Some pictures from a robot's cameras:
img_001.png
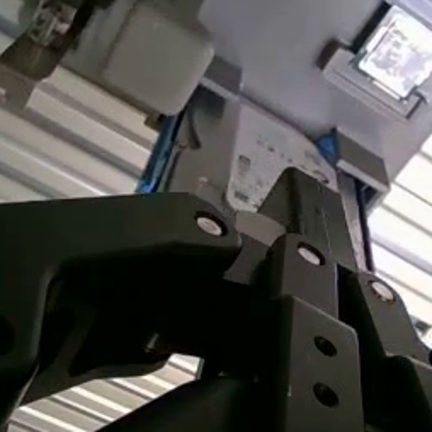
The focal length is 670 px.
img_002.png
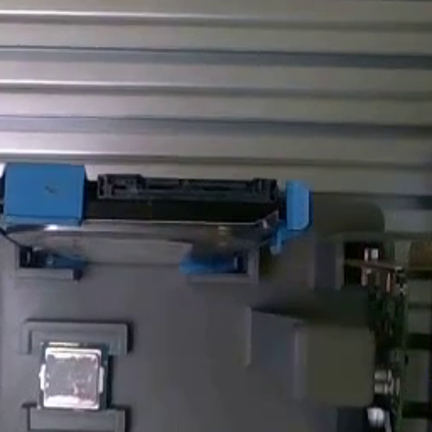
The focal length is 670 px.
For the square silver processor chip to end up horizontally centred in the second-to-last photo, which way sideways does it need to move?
left
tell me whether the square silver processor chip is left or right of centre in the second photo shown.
left
